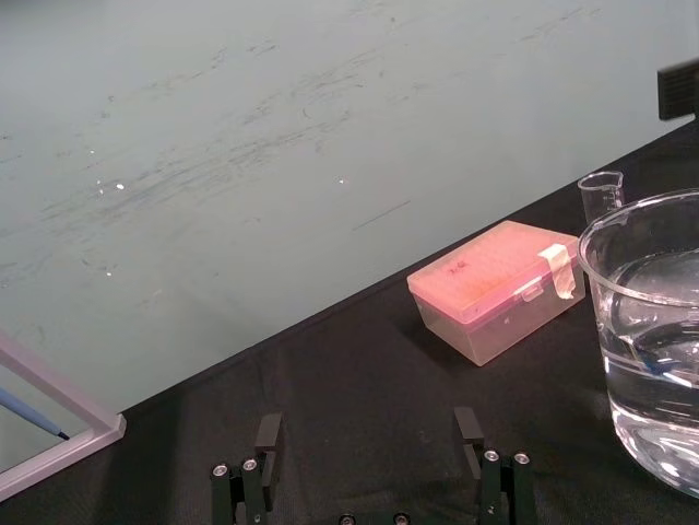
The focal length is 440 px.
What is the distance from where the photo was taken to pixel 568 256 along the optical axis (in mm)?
300

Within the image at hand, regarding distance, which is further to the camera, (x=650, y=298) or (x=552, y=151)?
(x=552, y=151)

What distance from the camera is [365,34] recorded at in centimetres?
61.9

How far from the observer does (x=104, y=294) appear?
62.1cm

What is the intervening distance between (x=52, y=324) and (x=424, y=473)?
23.37 inches

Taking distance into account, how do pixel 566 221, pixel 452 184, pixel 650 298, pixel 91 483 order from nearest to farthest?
1. pixel 650 298
2. pixel 91 483
3. pixel 566 221
4. pixel 452 184

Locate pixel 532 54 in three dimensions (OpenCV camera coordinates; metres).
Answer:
(0.300, -0.349, 0.720)

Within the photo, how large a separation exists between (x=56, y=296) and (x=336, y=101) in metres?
0.485

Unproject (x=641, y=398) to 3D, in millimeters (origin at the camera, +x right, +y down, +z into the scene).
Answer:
(123, 58, 183)

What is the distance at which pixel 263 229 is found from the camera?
669 mm

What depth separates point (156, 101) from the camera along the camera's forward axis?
55.4cm

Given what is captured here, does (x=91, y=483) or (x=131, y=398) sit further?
(x=131, y=398)

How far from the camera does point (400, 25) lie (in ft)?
2.071

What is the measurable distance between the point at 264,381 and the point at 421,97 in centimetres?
50.5

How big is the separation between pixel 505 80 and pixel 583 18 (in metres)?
0.173

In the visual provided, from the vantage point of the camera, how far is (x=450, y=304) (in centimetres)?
29.3

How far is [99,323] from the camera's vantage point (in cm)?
63.5

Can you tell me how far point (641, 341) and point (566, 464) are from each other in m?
0.095

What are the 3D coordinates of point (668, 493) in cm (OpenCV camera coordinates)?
(14.3, 10.5, 19.5)

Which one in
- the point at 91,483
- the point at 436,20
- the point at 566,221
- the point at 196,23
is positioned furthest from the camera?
the point at 436,20

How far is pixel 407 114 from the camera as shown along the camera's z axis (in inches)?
26.93

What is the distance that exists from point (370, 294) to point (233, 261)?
0.311 meters

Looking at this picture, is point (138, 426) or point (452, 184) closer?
point (138, 426)
